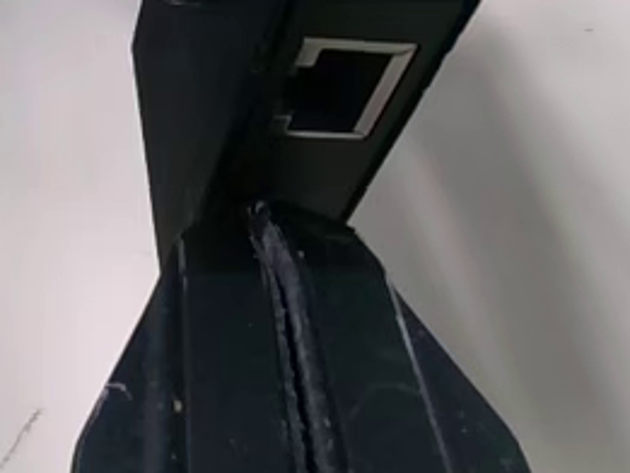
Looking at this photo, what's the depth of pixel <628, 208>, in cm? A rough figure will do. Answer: 22 centimetres.
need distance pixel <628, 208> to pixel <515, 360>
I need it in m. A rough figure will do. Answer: 0.05 metres.
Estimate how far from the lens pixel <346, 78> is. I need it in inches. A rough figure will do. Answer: 3 inches.
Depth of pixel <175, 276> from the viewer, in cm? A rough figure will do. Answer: 8 centimetres.
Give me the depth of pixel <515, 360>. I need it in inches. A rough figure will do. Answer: 8 inches.
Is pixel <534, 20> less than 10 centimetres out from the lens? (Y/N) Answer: N.
